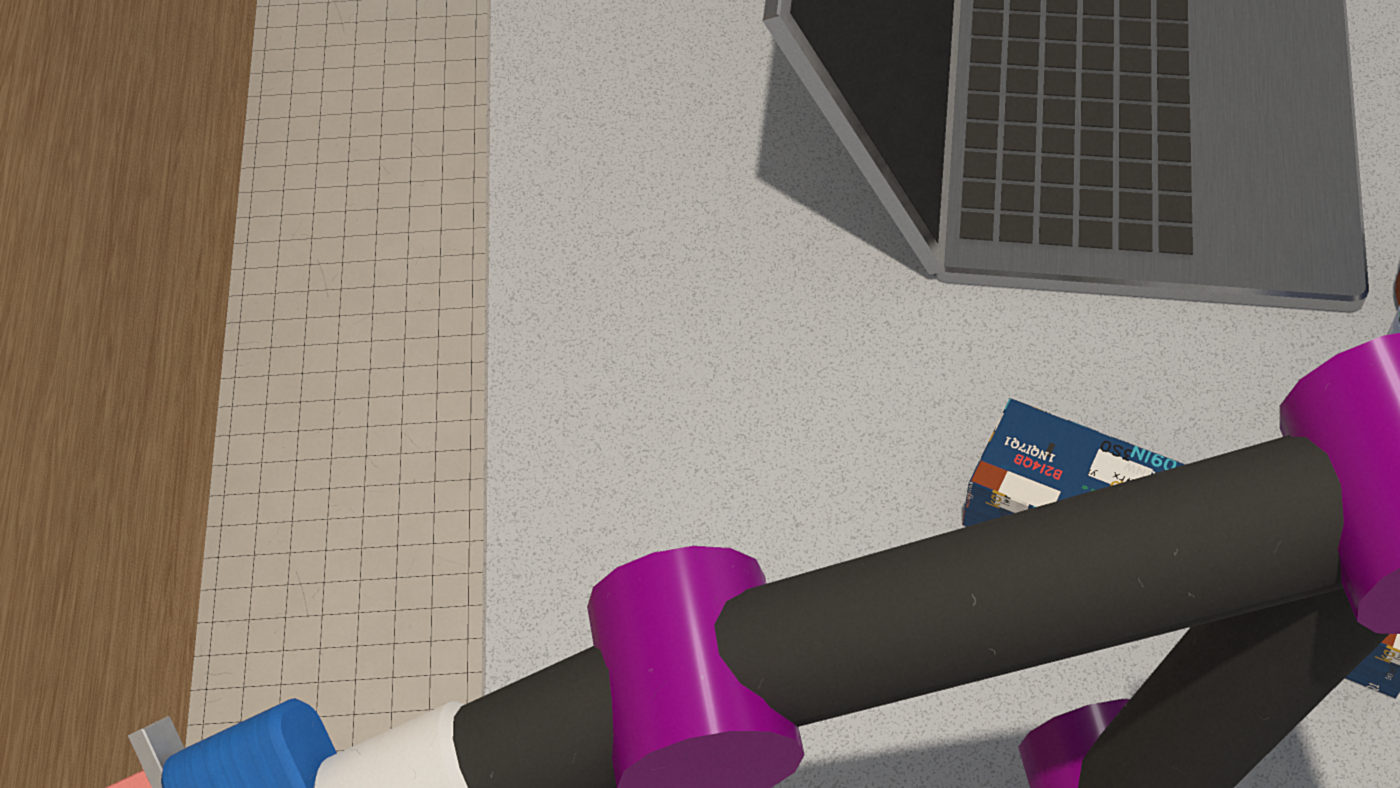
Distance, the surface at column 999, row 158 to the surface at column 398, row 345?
901 mm.
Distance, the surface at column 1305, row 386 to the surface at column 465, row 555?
1204 mm.
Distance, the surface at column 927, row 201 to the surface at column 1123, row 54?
156 mm.
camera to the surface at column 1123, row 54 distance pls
1010 mm.
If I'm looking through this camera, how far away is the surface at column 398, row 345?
1771 mm.
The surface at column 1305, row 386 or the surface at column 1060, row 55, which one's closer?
The surface at column 1305, row 386.
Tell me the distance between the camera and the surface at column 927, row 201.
935 mm.
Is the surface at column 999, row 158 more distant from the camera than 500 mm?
Yes.
